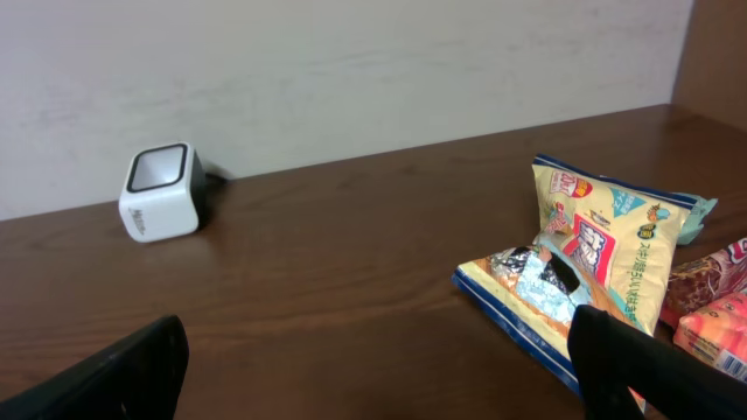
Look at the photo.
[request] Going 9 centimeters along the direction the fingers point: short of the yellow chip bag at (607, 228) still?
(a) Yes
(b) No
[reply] a
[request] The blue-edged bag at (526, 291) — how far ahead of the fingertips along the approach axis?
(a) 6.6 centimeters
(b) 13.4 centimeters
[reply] b
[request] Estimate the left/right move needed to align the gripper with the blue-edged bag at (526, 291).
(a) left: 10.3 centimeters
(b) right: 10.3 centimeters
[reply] b
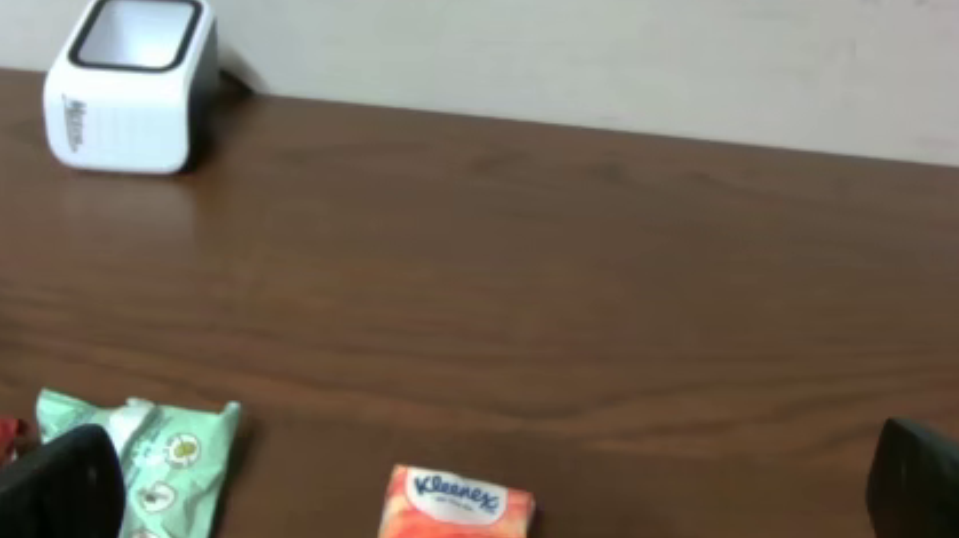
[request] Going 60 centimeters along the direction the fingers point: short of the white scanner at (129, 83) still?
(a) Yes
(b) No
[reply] b
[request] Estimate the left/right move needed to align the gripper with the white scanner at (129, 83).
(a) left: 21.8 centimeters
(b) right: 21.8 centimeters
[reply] a
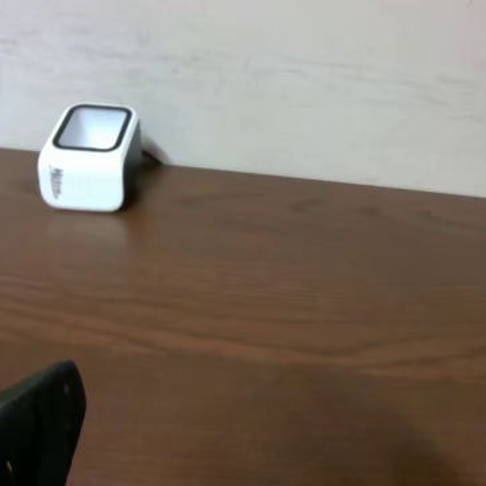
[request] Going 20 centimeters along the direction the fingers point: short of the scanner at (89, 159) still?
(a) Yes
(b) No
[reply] a
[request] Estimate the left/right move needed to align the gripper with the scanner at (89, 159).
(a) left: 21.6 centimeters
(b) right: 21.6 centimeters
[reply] a
